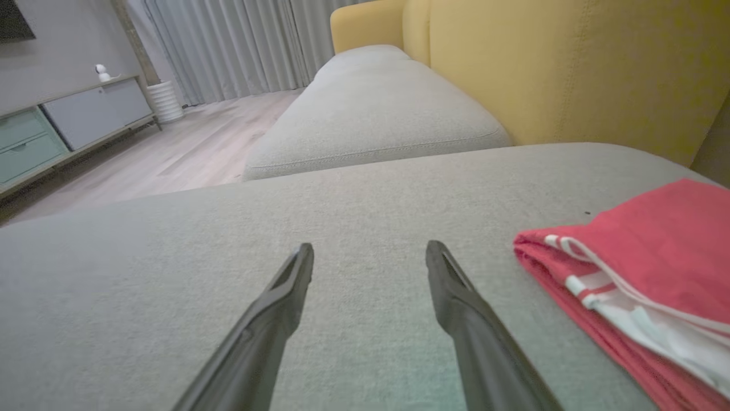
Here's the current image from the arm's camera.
1. Compute the depth of the surface at 211,16 in camera coordinates.
9.7 feet from the camera.
2. What's the distance between the surface at 81,20 and the surface at 211,165?
Looks like 6.7 feet.
3. Work out which of the surface at 362,217 and the surface at 231,156 is closer to the camera.
The surface at 362,217 is in front.
4. Estimate the camera's range to the surface at 211,165.
Looks like 5.2 feet.
5. i need the depth for the surface at 656,101
1.4 feet or so.
6. I want to know how far the surface at 429,197 is from the camera.
0.9 feet or so.
7. What is the distance between the camera and the surface at 81,20?
The surface at 81,20 sits about 7.0 feet away.
